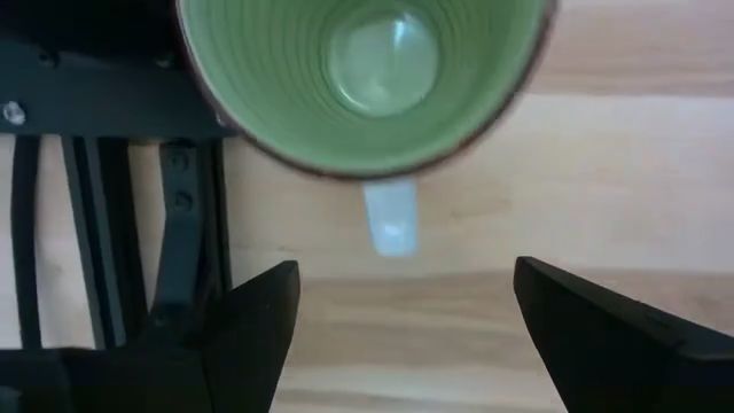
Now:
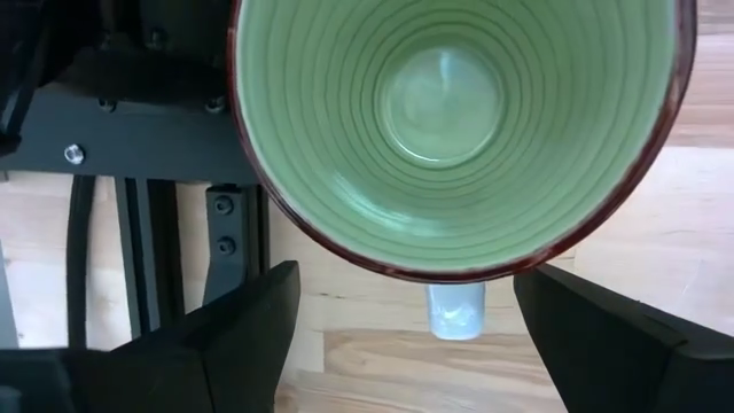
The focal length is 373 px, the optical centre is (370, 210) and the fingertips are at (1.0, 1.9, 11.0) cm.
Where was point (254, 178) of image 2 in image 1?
[212, 128]
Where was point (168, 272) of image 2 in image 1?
[123, 238]
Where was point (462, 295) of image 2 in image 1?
[398, 206]
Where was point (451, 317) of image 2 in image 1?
[392, 231]
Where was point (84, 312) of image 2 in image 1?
[35, 289]
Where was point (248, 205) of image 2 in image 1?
[202, 162]
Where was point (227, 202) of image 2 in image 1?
[182, 158]
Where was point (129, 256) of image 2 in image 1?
[81, 225]
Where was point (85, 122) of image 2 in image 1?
[25, 78]
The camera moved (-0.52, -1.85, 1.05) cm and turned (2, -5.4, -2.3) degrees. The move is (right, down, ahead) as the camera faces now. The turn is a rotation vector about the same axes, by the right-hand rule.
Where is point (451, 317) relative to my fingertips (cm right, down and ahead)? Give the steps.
In image 1: (392, 231)
Lens distortion: small
With the camera's turn undone = (392, 231) rotated by (-2, 5.4, 2.3) degrees = (427, 246)
Parallax in y = 246 - 317 = -71 px
Pixels from centre = 246 - 210 = 36 px
Depth = (focal length * move down - pixels from centre * move ahead) / parallax = (373 * (-1.85) - 36 * 1.05) / (-71) = (-690.05 - 37.8) / (-71) = -727.85 / (-71) = 10.3 cm
Right of the camera = (x - centre x) * depth / focal length = (451 - 370) * 10.3 / 373 = 2.2 cm
Down from the camera = (y - centre y) * depth / focal length = (317 - 210) * 10.3 / 373 = 3.0 cm
Offset = (right, down, depth) - fingertips = (2.2, 3.0, 10.3) - (1.0, 1.9, 11.0) = (1.2, 1.1, -0.7) cm
Between the fingers? yes
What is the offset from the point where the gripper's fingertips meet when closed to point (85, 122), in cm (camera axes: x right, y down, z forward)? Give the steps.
In image 1: (25, 78)
Lens distortion: small
With the camera's turn undone = (25, 78) rotated by (-2, 5.4, 2.3) degrees = (93, 90)
Parallax in y = 90 - 122 = -32 px
Pixels from centre = 90 - 210 = -120 px
Depth = (focal length * move down - pixels from centre * move ahead) / parallax = (373 * (-1.85) - (-120) * 1.05) / (-32) = (-690.05 - (-126)) / (-32) = -564.05 / (-32) = 17.6 cm
Right of the camera ~ -13.7 cm
Down from the camera ~ -4.2 cm
Offset = (right, down, depth) - fingertips = (-13.7, -4.2, 17.6) - (1.0, 1.9, 11.0) = (-14.7, -6.1, 6.6) cm
Between the fingers? no
